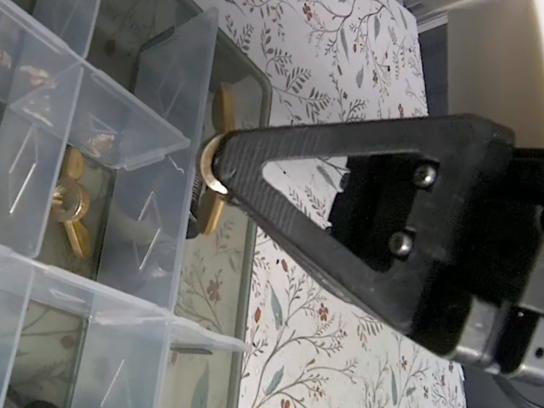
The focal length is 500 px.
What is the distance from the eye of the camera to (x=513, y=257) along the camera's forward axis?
166 mm

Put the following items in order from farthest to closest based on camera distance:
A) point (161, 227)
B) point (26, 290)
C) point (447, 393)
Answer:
point (447, 393) → point (161, 227) → point (26, 290)

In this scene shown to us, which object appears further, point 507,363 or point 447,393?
point 447,393

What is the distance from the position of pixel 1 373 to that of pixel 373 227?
13.1cm

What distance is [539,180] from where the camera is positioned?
6.80 inches

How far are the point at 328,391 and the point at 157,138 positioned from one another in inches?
10.72

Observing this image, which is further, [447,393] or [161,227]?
[447,393]

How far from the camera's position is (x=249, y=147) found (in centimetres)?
16.6

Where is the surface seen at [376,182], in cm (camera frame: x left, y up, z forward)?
(-3.5, 0.7, 19.6)

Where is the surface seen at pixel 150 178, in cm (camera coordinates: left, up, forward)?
(5.8, 1.1, 23.1)

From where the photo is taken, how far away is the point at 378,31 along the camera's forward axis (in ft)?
2.03

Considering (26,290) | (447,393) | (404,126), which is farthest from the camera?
(447,393)

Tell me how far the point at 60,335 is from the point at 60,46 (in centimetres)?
11.9

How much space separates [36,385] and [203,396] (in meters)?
0.08

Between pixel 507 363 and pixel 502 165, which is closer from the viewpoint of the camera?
pixel 507 363

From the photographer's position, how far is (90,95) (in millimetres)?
194

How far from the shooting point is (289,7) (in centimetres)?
45.1

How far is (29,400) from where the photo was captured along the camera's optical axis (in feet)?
0.65

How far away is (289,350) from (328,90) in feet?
0.76

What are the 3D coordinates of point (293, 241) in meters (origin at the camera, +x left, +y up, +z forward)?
(-0.005, -0.012, 0.171)

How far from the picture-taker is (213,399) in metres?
0.24

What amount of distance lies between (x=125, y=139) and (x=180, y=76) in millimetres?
45

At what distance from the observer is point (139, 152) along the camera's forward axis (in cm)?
23.4
